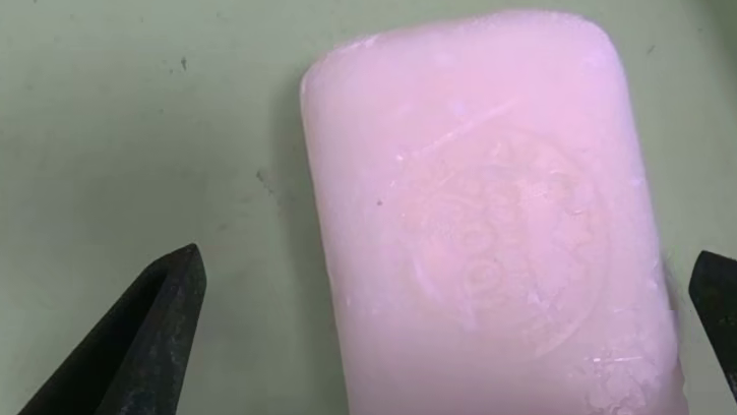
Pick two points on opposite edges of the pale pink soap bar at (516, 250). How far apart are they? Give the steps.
Real span ≈ 5.8 cm
Opposite edges: (331, 281), (654, 228)
Span in pixels = √((654 − 331)² + (281 − 228)²) = 327 px
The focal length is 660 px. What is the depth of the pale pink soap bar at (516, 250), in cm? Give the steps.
Distance from the camera = focal length × real span / span in pixels = 660 × 5.8 / 327 = 11.7 cm
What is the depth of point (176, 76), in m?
0.148
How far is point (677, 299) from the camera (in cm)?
14.2
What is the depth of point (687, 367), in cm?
13.9
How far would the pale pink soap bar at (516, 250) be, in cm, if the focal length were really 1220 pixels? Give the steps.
Distance from the camera = focal length × real span / span in pixels = 1220 × 5.8 / 327 = 21.6 cm
